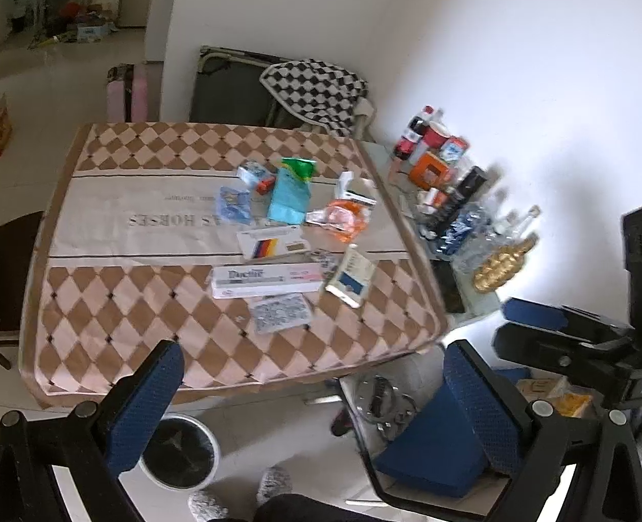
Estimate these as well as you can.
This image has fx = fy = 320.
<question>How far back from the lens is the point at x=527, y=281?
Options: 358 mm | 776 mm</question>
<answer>776 mm</answer>
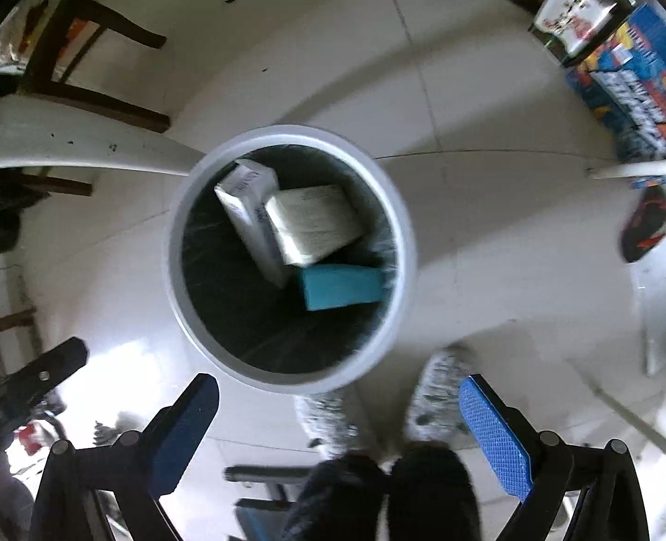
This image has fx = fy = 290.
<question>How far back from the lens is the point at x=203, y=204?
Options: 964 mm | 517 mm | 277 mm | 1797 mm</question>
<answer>277 mm</answer>
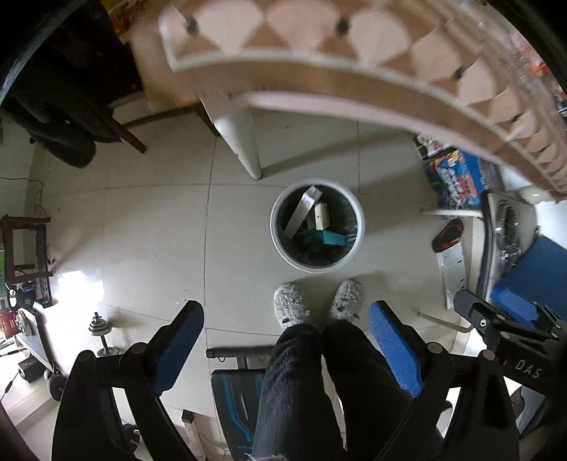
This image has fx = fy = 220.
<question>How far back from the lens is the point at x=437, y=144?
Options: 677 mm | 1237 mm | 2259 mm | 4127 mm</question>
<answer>677 mm</answer>
